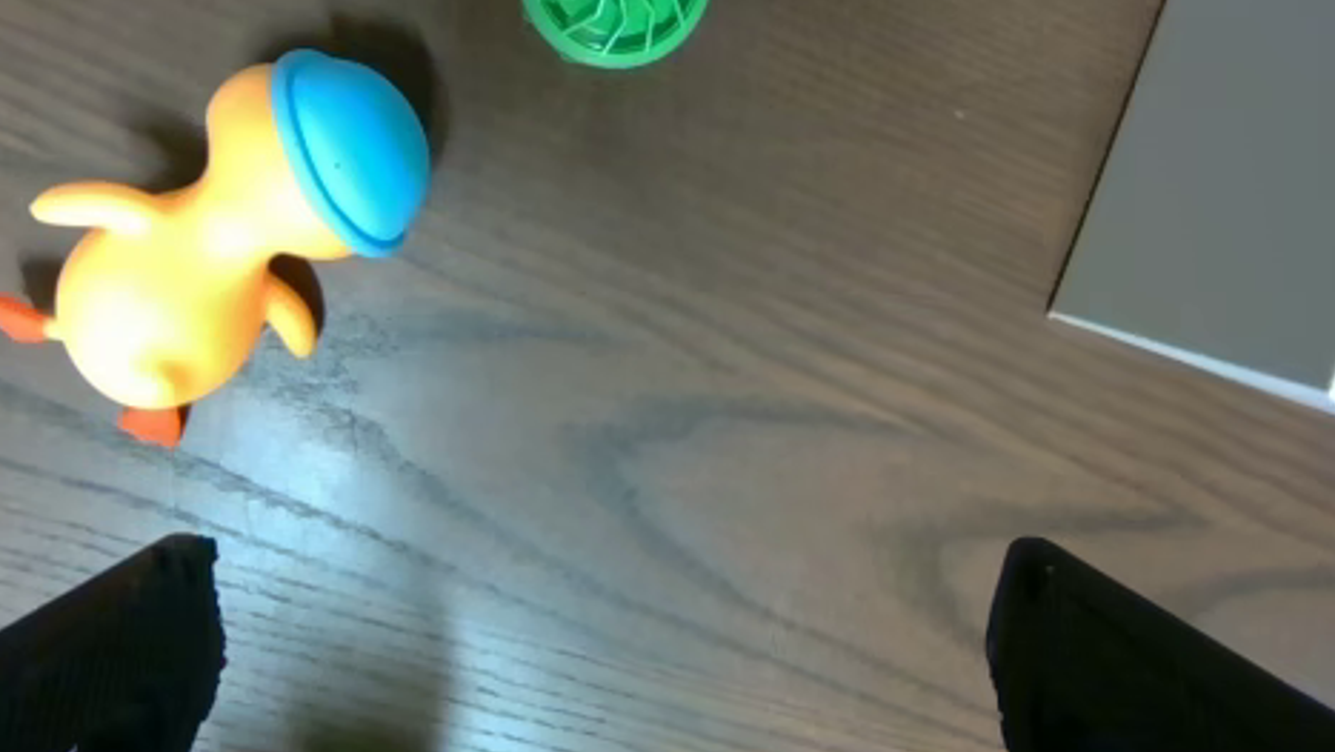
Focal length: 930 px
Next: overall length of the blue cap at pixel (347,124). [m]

roughly 0.050m

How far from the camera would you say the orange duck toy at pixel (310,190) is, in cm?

roughly 21.3cm

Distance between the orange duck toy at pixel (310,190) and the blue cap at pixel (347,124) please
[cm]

roughly 1.8cm

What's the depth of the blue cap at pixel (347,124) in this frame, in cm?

roughly 21.6cm

